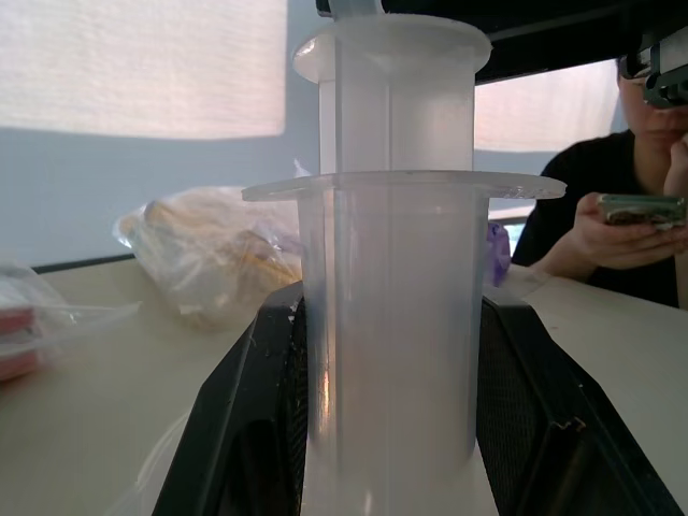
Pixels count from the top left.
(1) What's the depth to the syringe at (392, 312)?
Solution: 7.7 cm
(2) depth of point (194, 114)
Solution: 73.1 cm
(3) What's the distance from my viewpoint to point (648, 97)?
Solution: 8.6 cm
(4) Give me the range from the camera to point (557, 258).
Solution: 68.6 cm
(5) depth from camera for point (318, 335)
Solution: 8.3 cm
